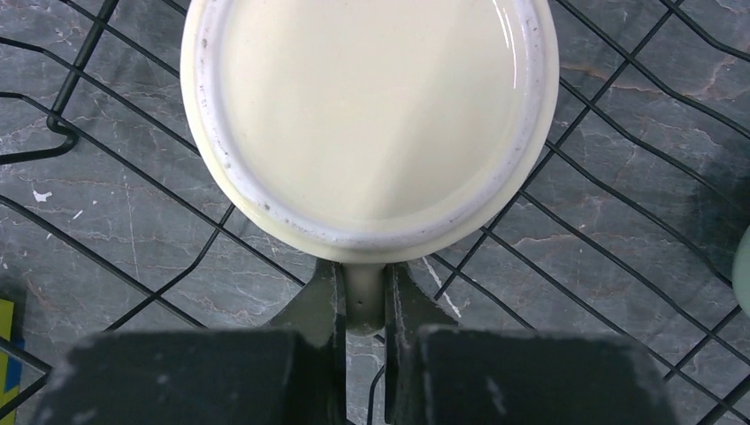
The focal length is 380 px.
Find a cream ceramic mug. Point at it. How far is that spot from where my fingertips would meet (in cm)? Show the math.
Where the fingertips would meet: at (368, 256), depth: about 15.0 cm
Cream ceramic mug: at (371, 105), depth: about 10.8 cm
Ahead = object depth - fingertip depth = 10.8 - 15.0 = -4.2 cm
Right of the fingertips: about 0.1 cm
Down from the fingertips: about -4.7 cm
Total distance = sqrt(ahead^2 + right^2 + down^2) = sqrt((-4.2)^2 + 0.1^2 + (-4.7)^2) = 6.3 cm
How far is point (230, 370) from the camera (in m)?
0.032
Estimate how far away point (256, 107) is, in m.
0.107
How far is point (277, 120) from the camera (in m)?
0.108
